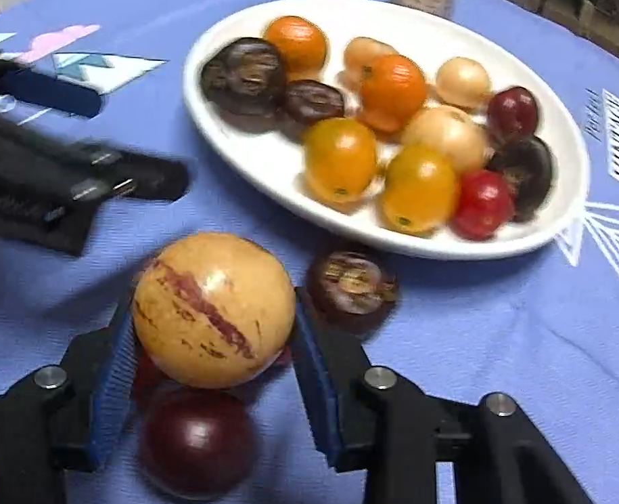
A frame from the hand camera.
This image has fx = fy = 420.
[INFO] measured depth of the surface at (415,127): 0.202 meters
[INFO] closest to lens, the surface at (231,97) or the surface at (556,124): the surface at (231,97)
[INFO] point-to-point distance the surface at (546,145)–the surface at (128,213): 0.220 meters
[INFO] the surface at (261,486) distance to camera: 0.132 meters
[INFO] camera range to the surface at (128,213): 0.194 meters
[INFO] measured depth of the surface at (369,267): 0.166 meters
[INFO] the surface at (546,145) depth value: 0.187 meters
